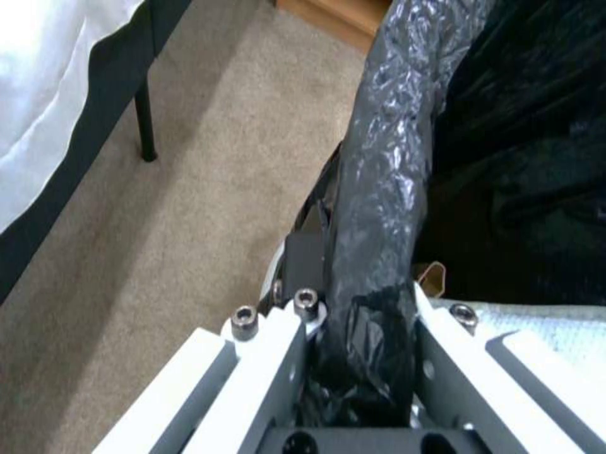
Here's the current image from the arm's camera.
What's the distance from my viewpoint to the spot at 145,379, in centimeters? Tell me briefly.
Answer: The spot at 145,379 sits 47.2 cm from the camera.
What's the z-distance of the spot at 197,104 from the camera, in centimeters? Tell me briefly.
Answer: From the viewpoint of this photo, the spot at 197,104 is 73.1 cm away.
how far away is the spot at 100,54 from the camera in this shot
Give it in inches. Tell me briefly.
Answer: The range from the camera to the spot at 100,54 is 12.6 in.
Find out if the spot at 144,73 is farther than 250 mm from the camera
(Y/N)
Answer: Y
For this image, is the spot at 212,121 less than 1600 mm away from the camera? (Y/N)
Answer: Y
